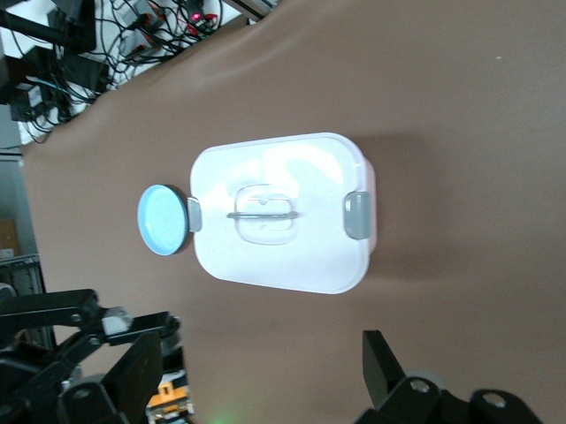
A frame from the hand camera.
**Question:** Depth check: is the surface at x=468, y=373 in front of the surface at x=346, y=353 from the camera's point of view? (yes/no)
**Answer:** yes

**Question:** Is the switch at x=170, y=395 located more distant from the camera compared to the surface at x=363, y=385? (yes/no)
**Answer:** no

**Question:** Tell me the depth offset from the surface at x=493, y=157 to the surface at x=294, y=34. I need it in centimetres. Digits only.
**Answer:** 14.5

